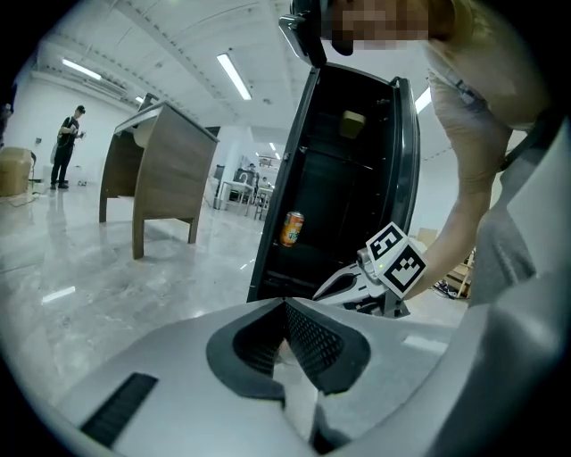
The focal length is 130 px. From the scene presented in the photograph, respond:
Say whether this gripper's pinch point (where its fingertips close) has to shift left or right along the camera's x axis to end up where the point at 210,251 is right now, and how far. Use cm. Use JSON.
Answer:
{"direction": "left", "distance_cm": 53.3}

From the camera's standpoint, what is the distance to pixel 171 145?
0.471 meters

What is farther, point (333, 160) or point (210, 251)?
point (210, 251)

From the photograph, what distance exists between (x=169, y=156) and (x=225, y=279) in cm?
67.3

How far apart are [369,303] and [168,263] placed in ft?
2.692

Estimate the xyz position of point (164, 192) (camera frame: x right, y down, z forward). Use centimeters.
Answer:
(-61.1, -18.9, 53.0)

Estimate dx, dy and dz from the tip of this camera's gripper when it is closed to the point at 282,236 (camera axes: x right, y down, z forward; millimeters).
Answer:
(-17, -31, 337)

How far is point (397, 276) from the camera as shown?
149 mm

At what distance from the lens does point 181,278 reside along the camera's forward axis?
1.600 ft

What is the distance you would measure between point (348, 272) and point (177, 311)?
1.685ft

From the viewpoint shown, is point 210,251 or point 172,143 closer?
point 172,143

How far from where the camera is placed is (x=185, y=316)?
317 millimetres

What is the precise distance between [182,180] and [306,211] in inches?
28.10

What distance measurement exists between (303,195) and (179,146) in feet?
2.297

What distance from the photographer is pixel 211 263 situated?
701 millimetres

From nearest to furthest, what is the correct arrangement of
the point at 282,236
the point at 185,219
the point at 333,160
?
the point at 282,236 → the point at 333,160 → the point at 185,219

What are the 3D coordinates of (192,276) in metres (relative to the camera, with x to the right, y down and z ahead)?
(-0.431, 0.219, 0.531)

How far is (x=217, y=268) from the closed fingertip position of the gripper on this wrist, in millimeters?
699

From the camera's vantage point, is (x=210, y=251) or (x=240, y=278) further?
(x=210, y=251)

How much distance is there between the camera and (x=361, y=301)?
0.588 ft

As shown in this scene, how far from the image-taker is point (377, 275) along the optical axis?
157 mm

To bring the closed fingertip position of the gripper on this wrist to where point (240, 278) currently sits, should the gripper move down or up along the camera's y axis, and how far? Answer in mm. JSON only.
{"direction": "down", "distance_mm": 199}

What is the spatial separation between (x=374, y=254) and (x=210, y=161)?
3.416ft

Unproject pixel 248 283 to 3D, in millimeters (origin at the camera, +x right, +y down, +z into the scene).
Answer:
(-179, 266, 618)

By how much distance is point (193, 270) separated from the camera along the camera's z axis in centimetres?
58.1

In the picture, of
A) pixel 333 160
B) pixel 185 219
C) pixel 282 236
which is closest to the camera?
pixel 282 236

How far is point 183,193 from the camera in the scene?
661 mm
